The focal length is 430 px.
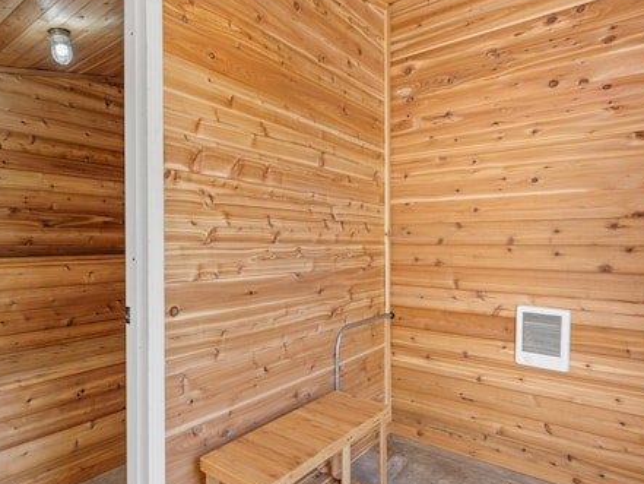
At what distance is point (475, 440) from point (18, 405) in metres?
2.37

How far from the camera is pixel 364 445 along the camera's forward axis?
2503mm

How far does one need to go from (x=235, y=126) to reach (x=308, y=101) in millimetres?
531

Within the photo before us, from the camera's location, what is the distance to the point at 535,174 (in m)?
2.35

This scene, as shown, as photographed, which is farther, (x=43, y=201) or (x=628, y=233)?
(x=43, y=201)

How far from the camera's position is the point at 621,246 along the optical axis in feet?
7.13

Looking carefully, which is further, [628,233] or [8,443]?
[628,233]

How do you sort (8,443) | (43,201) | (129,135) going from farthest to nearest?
1. (43,201)
2. (8,443)
3. (129,135)

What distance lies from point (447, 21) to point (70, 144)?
8.09ft

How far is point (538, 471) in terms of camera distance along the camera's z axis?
7.77 feet

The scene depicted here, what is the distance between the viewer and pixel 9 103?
7.91 ft

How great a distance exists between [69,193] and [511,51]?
278 centimetres

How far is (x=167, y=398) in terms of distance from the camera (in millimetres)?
1425

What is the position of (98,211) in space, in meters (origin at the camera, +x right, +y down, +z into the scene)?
(-1.58, -0.22, 2.86)

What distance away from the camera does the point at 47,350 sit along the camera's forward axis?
2.32 m

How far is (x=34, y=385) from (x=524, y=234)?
254 cm

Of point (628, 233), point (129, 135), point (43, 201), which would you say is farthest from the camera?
point (43, 201)

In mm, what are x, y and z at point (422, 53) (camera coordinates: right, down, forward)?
(578, -1112, 2641)

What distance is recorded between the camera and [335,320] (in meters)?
2.30

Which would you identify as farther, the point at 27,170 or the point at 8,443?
the point at 27,170

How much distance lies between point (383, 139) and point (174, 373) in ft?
6.17

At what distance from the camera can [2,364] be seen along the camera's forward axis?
6.67ft

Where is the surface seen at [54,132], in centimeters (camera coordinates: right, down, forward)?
(-175, -72, 262)
